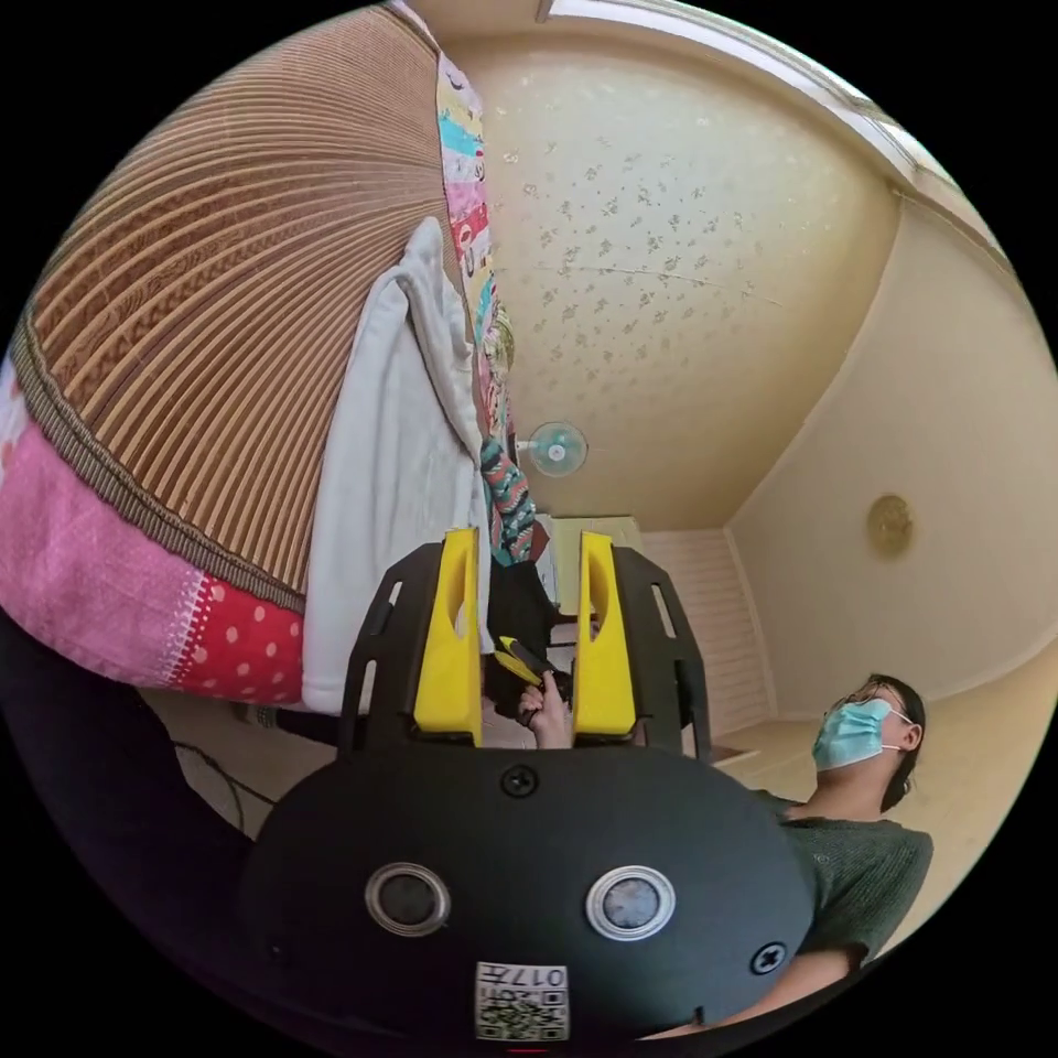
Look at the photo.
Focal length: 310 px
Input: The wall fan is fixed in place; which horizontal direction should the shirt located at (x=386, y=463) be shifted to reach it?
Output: right
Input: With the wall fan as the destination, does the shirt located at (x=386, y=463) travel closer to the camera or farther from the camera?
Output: farther
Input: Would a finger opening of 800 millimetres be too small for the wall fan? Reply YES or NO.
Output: NO
